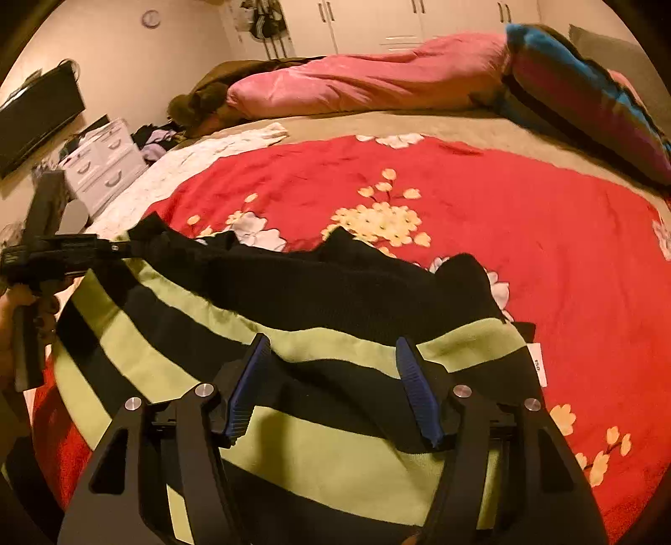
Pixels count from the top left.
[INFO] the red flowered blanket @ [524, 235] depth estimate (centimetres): 19
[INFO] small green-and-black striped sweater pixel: [308, 385]
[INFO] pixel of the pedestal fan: pedestal fan not visible
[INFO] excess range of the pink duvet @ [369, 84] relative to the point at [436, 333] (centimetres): 37
